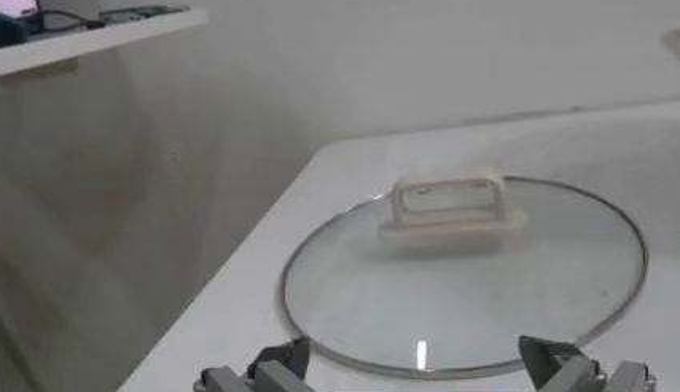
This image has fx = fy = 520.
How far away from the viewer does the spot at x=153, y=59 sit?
The spot at x=153, y=59 appears at a camera distance of 80.7 centimetres.
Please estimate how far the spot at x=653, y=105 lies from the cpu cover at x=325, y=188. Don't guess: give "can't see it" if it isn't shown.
can't see it
